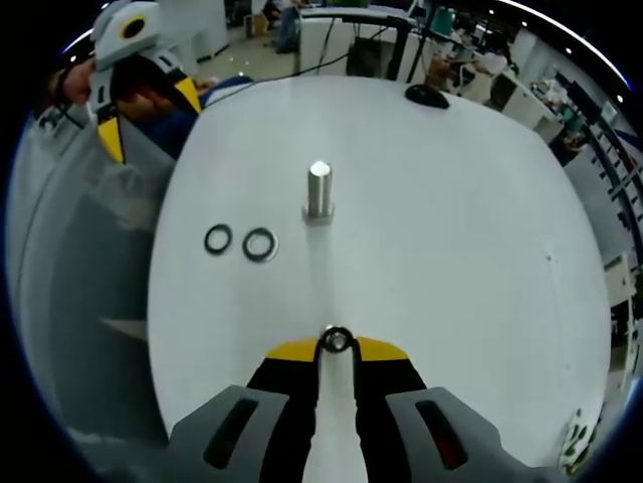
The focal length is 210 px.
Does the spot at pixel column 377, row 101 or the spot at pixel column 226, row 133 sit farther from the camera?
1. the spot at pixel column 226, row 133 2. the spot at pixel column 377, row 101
2. the spot at pixel column 377, row 101
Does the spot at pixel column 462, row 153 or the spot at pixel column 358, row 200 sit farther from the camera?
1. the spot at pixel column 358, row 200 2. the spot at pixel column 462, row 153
2. the spot at pixel column 462, row 153
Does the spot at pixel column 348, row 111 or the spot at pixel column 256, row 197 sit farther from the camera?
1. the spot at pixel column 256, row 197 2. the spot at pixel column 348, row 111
2. the spot at pixel column 348, row 111
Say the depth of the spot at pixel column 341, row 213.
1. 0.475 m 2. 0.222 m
2. 0.222 m
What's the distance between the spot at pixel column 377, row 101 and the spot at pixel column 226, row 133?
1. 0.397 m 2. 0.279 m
2. 0.279 m
